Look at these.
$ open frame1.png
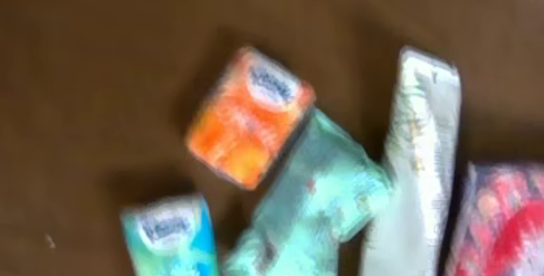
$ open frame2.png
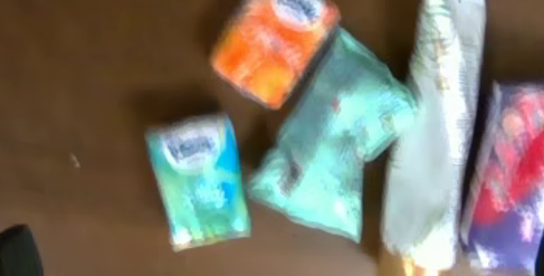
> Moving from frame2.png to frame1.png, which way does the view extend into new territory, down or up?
up
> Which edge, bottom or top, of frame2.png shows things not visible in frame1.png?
bottom
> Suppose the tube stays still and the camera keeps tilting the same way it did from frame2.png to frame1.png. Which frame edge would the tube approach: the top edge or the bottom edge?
the bottom edge
